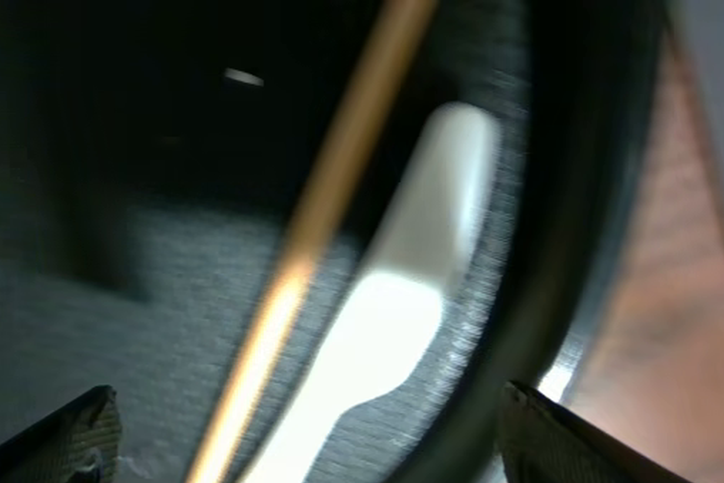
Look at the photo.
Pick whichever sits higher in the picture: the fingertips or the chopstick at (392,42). In the picture, the chopstick at (392,42) appears higher than the fingertips.
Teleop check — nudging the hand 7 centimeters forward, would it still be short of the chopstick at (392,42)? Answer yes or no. no
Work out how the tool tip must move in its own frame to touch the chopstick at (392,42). Move the gripper 1.7 centimeters right, 7.1 centimeters up and 2.8 centimeters forward.
